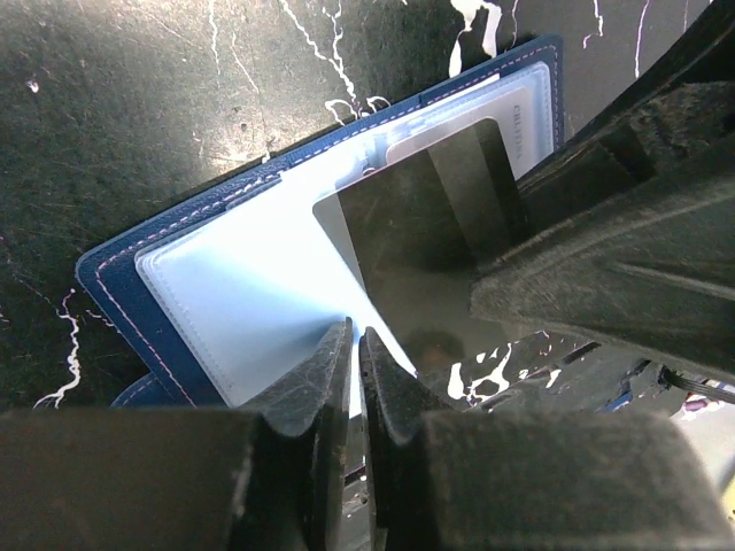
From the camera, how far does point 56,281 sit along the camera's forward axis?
10.7 centimetres

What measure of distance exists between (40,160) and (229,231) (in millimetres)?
43

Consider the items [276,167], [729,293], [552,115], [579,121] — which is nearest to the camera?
[729,293]

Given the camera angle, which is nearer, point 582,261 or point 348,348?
point 582,261

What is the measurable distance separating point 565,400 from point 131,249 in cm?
25.3

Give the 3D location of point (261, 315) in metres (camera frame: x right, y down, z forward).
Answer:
(-0.028, 0.011, 0.131)

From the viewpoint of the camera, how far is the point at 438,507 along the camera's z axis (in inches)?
1.20

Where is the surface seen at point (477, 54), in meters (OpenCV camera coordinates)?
(0.037, -0.070, 0.139)

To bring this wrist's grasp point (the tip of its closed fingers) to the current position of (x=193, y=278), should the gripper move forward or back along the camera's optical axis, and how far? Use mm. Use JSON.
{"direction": "back", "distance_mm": 31}

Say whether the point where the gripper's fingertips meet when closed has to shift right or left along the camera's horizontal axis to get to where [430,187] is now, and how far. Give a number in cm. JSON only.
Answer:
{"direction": "right", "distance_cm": 2.3}

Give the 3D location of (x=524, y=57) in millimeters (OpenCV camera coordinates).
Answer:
(53, -72, 145)

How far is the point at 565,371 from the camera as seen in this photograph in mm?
254

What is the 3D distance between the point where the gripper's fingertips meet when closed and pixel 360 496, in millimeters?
101

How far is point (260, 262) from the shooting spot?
12.5cm

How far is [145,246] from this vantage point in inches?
4.39

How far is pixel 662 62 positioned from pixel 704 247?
51 mm

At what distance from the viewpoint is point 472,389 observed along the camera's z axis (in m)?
0.21

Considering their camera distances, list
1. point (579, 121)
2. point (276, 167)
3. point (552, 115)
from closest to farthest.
point (276, 167), point (552, 115), point (579, 121)

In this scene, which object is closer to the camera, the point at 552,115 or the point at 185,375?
the point at 185,375

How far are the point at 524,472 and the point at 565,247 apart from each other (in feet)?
0.28

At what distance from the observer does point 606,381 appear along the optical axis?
28.8cm

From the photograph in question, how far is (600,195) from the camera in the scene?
11.8cm

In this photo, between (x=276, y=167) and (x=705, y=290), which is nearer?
(x=705, y=290)

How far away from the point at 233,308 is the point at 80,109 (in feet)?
0.20

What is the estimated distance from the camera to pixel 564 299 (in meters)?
0.12

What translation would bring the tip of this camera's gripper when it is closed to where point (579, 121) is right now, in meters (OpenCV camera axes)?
(0.087, -0.080, 0.025)

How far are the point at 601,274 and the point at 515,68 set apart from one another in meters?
0.08
